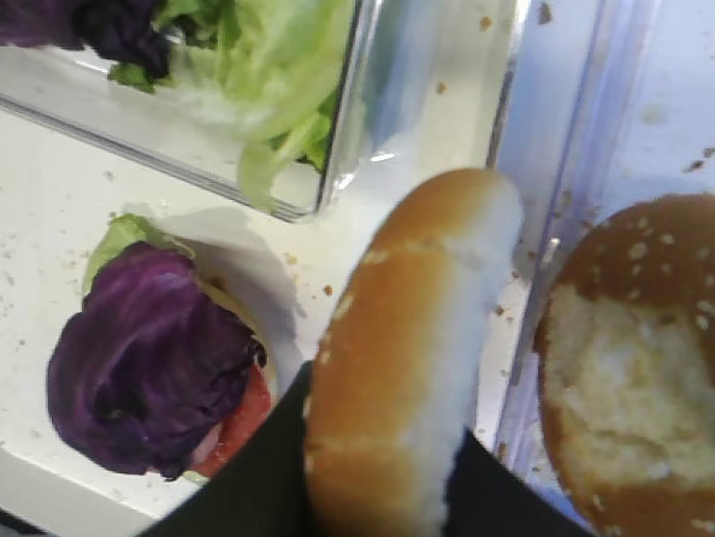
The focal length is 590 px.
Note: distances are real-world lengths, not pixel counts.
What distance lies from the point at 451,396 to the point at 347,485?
16mm

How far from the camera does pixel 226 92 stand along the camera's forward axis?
166mm

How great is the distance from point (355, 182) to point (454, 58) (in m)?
0.052

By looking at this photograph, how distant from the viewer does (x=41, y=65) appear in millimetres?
230

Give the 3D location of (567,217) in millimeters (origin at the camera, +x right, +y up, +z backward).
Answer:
(66, 16, -183)

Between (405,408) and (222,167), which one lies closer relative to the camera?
(405,408)

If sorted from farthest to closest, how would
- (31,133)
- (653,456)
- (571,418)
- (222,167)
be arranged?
(31,133)
(222,167)
(571,418)
(653,456)

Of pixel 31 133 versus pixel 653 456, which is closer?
pixel 653 456

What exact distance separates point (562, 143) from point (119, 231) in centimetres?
16.8

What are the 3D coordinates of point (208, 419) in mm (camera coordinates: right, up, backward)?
(-53, -54, -213)

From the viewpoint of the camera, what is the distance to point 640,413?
0.128m

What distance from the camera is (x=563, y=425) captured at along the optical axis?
15.1 centimetres

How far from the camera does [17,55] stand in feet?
0.762

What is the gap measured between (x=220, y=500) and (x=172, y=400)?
151 millimetres

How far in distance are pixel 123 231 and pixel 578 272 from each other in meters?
0.171

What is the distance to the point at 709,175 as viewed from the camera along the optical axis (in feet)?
0.543

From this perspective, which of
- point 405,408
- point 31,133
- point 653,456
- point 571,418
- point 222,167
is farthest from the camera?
point 31,133

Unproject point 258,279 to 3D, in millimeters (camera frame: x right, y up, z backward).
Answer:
(-39, -4, -231)

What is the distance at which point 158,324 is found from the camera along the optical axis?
0.205 m

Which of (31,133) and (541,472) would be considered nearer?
(541,472)

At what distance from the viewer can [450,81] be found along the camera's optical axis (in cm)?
17.8

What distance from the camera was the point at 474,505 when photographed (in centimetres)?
7.1

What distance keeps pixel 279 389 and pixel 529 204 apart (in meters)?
0.128
